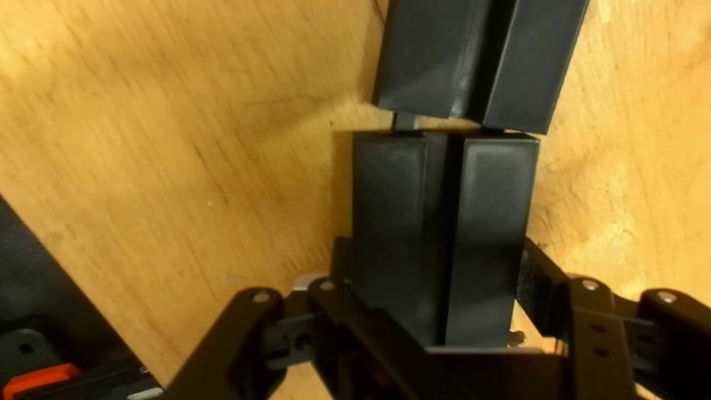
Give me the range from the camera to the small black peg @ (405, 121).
150 millimeters.
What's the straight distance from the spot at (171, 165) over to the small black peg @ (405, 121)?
86 millimeters.
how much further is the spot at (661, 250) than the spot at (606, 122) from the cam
26 millimeters.
